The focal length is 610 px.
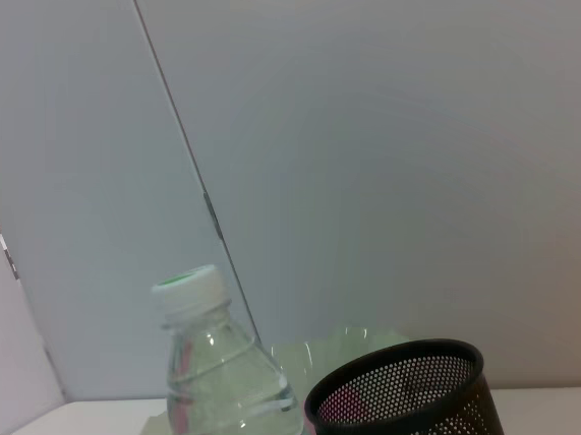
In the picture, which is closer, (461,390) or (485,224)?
(461,390)

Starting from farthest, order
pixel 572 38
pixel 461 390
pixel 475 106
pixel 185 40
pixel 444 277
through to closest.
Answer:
pixel 185 40
pixel 444 277
pixel 475 106
pixel 572 38
pixel 461 390

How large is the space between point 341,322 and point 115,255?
0.29m

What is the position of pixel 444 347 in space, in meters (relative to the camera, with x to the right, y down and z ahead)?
(0.074, 0.063, 0.297)

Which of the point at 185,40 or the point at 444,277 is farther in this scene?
the point at 185,40

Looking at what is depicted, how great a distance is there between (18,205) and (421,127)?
55.9cm

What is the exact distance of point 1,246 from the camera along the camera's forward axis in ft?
2.74

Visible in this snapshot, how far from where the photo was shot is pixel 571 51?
1.216 ft

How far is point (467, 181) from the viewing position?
43.2 cm

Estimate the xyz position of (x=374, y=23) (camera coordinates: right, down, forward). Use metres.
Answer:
(0.060, -0.137, 0.438)

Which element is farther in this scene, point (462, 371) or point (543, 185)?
point (543, 185)

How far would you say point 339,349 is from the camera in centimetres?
52.8

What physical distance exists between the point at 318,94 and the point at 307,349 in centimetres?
22.7

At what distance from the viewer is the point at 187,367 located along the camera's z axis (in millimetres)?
271

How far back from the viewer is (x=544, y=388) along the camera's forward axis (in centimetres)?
44.0

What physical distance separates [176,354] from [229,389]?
28mm

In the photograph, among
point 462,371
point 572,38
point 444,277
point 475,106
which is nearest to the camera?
point 462,371

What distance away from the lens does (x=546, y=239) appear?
41.2cm

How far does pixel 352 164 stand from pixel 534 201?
138 millimetres

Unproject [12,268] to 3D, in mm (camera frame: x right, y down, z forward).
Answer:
(-371, 69, 839)

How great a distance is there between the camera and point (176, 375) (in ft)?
0.90

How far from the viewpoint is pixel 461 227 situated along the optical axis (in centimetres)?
44.4

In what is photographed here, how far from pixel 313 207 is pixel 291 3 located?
16.2 centimetres
